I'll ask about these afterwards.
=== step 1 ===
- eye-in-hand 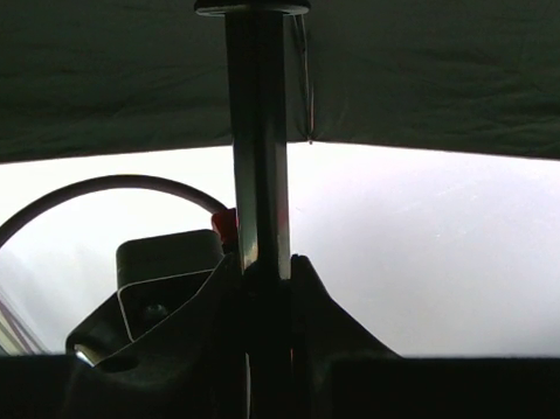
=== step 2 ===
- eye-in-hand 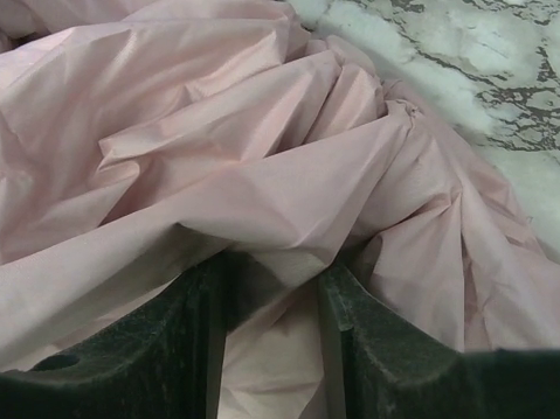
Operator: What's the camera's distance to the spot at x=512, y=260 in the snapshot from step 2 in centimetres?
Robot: 15.6 centimeters
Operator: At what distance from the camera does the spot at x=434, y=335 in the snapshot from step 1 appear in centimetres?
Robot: 79.0 centimeters
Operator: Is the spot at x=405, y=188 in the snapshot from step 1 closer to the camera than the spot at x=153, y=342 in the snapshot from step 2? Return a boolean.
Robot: False
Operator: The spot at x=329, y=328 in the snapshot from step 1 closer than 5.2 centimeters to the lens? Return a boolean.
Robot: False
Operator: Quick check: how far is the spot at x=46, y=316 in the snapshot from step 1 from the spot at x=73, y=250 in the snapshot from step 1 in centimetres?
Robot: 10.2 centimeters
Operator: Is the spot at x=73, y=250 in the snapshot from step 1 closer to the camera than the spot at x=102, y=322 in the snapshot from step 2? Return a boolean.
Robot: False
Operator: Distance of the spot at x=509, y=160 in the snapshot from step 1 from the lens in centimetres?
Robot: 71.1 centimeters
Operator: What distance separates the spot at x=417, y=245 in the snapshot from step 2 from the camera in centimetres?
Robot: 14.4 centimeters
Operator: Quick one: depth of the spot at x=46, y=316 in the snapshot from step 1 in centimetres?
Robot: 71.9 centimeters
